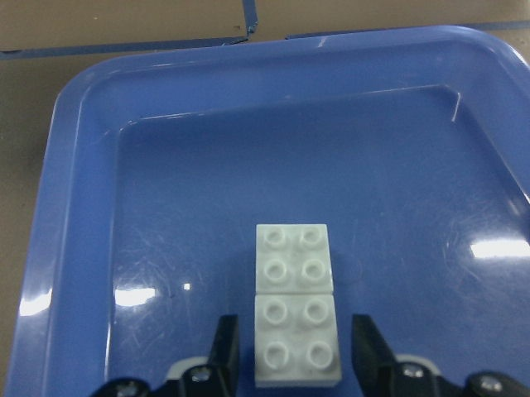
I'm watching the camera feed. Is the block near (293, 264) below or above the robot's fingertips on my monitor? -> above
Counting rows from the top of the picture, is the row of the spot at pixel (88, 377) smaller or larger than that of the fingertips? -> larger
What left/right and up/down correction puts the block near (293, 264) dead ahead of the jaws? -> left 0.0 centimetres; up 2.8 centimetres
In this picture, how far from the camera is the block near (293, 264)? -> 16.7 centimetres
